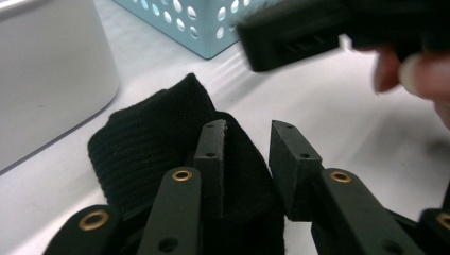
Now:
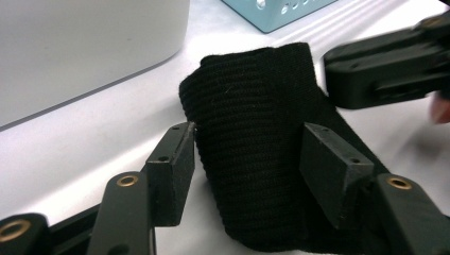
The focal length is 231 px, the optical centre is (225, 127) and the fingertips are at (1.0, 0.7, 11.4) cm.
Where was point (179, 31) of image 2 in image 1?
[103, 81]
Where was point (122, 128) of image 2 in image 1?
[53, 192]
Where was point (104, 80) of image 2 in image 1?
[31, 147]
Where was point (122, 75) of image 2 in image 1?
[52, 138]
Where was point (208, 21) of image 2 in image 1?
[149, 58]
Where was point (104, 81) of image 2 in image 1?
[32, 147]
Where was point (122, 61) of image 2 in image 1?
[45, 125]
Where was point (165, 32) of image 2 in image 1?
[86, 88]
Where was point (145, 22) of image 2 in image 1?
[56, 86]
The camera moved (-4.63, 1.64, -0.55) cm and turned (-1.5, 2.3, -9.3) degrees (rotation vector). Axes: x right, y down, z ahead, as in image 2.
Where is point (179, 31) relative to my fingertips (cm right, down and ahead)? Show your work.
Match in image 1: (103, 81)
Lens distortion: small
Without the rotation = (103, 81) rotated by (1.5, -2.3, 9.3) degrees = (100, 53)
Shift in x = 100 − 179 = -79 px
Pixels from centre = 100 − 225 = -125 px
Depth = (focal length × move right − pixels from centre × move ahead) / shift = (231 × (-4.63) − (-125) × (-0.55)) / (-79) = (-1069.53 − 68.75) / (-79) = -1138.28 / (-79) = 14.4 cm
Right of the camera = (x − centre x) × depth / focal length = (179 − 225) × 14.4 / 231 = -2.9 cm
Down from the camera = (y − centre y) × depth / focal length = (31 − 127) × 14.4 / 231 = -6.0 cm
From the fingertips = (right, down, depth) − fingertips = (-2.9, -6.0, 14.4) − (1.0, 0.7, 11.4) = (-3.9, -6.7, 3.0) cm
Between the fingers? no
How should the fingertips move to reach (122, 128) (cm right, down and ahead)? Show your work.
Match in image 1: (53, 192)
Lens distortion: small
Without the rotation = (53, 192) rotated by (1.5, -2.3, 9.3) degrees = (31, 157)
Shift in x = 31 − 122 = -91 px
Pixels from centre = 31 − 225 = -194 px
Depth = (focal length × move right − pixels from centre × move ahead) / shift = (231 × (-4.63) − (-194) × (-0.55)) / (-91) = (-1069.53 − 106.7) / (-91) = -1176.23 / (-91) = 12.9 cm
Right of the camera = (x − centre x) × depth / focal length = (122 − 225) × 12.9 / 231 = -5.8 cm
Down from the camera = (y − centre y) × depth / focal length = (128 − 127) × 12.9 / 231 = 0.1 cm
From the fingertips = (right, down, depth) − fingertips = (-5.8, 0.1, 12.9) − (1.0, 0.7, 11.4) = (-6.8, -0.6, 1.5) cm
Between the fingers? no
